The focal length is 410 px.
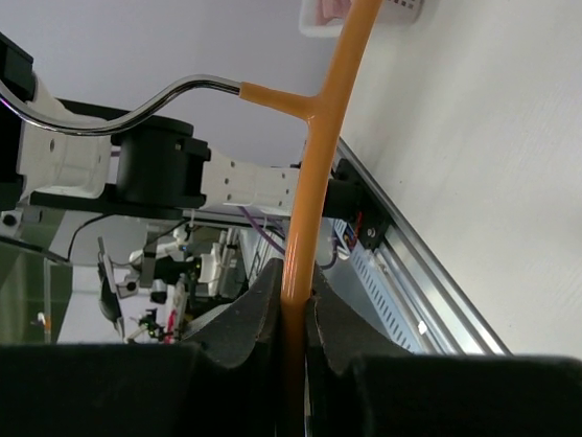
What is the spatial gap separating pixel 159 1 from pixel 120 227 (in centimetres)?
49.6

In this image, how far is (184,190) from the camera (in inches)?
15.34

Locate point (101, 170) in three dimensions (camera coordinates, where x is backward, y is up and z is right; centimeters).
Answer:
(-33.1, 3.8, -15.2)

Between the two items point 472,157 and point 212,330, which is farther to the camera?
point 472,157

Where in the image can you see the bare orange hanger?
(329,113)

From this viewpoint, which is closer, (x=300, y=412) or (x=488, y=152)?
(x=300, y=412)

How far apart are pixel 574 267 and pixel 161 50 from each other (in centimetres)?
73.4

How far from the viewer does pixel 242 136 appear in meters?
0.894

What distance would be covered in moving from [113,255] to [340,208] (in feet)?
2.045

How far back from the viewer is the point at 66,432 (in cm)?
3.0

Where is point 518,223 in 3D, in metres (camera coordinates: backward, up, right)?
(-0.370, -0.004, 0.211)

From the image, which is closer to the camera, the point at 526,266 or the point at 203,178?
the point at 526,266

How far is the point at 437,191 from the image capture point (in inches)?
19.07

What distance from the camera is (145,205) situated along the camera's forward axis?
0.367 m

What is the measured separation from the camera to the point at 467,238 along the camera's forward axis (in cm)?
43.0

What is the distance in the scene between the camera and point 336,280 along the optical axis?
71.3 cm

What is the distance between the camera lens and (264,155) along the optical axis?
93.1 centimetres

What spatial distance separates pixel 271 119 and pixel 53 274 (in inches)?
153.63
